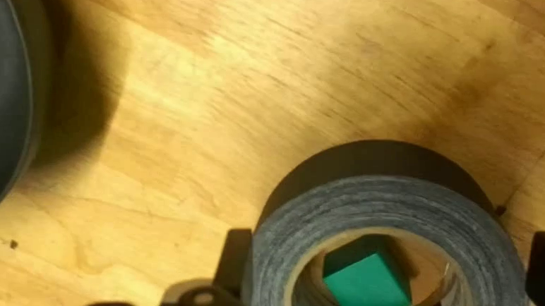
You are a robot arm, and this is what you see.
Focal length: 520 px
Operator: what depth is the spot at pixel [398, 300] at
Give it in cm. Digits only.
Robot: 25
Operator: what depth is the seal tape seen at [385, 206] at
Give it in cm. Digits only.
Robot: 21
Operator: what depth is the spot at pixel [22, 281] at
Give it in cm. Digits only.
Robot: 32
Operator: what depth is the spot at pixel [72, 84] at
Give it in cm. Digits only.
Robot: 27
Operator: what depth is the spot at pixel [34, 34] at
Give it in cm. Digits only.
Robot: 20
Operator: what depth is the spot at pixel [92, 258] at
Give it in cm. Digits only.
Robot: 30
